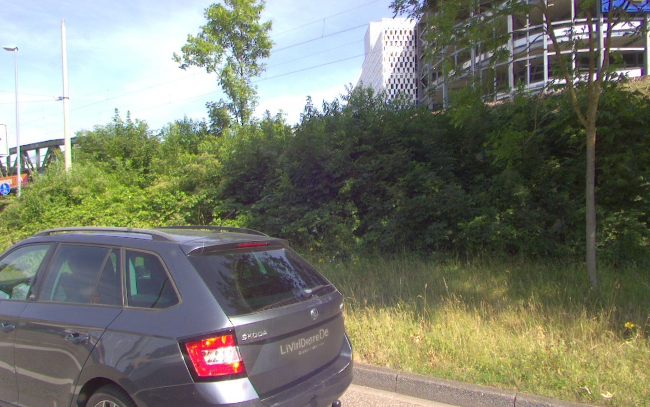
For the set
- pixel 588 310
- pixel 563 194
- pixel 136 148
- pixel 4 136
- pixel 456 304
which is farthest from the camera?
pixel 136 148

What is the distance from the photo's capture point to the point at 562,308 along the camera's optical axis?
21.6 ft

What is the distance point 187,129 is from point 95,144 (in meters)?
7.88

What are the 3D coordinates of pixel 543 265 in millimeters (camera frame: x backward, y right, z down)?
(-9150, 4390, 1214)

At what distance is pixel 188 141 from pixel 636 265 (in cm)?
2027

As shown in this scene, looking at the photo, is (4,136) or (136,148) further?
(136,148)

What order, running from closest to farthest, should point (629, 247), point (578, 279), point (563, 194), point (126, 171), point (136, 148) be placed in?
point (578, 279) < point (629, 247) < point (563, 194) < point (126, 171) < point (136, 148)

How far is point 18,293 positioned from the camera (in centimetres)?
314

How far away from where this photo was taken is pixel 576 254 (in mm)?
9274

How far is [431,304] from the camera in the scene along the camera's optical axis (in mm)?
6556

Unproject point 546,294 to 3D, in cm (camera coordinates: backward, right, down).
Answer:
(-738, 360, 143)

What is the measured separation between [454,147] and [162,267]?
1057 cm

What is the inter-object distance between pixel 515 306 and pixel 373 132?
792cm

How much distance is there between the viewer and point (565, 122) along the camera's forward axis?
40.9 ft

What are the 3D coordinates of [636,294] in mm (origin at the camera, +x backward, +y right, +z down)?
(-7032, 4812, 1359)

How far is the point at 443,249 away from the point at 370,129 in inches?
184

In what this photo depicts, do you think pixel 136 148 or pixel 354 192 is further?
pixel 136 148

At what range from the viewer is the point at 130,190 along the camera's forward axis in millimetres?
17591

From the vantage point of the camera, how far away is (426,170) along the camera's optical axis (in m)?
11.8

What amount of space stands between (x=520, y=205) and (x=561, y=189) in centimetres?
180

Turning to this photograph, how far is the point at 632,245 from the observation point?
9012 mm

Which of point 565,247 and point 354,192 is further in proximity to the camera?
point 354,192

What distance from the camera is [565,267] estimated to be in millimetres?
9141
